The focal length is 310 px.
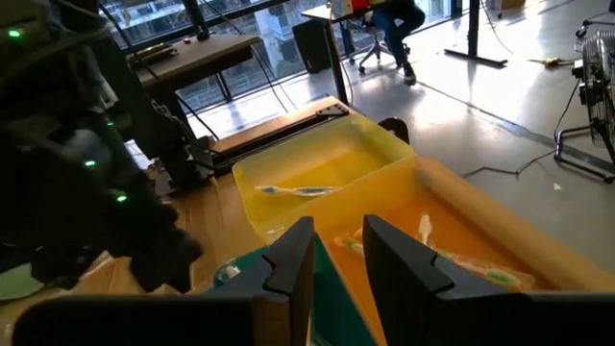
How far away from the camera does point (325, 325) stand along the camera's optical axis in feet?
1.01

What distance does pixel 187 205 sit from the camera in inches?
23.47

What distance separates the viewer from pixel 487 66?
2.73 metres

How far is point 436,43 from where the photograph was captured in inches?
134.54

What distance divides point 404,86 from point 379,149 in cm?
255.0

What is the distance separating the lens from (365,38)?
355.1cm

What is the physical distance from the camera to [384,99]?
276.1 cm

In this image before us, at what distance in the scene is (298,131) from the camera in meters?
0.72

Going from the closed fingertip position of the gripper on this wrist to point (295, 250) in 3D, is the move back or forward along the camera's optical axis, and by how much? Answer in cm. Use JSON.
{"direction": "back", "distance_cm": 3.3}

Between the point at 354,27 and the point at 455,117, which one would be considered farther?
the point at 354,27

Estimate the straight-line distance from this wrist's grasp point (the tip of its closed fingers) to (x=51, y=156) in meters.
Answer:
0.19

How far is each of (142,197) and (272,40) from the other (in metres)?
3.53

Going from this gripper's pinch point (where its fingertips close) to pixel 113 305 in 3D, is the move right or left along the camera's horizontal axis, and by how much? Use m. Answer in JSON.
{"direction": "left", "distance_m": 0.033}

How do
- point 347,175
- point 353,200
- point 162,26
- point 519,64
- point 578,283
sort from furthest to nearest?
point 162,26 > point 519,64 > point 347,175 > point 353,200 > point 578,283

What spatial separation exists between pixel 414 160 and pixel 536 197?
139.6 cm

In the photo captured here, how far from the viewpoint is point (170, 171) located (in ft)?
2.04

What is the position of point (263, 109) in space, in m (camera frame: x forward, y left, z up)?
(3.130, 0.500, 0.638)

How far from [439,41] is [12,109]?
3.87 meters

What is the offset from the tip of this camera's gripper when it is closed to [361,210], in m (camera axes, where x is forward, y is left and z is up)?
(0.327, -0.057, -0.034)

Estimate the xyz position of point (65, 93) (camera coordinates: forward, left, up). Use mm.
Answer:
(231, 186, 59)

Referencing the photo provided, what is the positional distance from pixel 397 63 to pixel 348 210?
310.9cm

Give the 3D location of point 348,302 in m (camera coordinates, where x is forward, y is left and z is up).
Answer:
(0.285, -0.032, -0.119)

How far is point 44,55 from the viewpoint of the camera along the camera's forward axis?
0.22m

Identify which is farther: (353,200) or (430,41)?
(430,41)

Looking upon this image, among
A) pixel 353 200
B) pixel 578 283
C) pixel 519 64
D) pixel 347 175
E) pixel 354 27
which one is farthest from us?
pixel 354 27

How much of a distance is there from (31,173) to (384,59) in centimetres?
368.0

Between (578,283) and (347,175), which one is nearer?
(578,283)
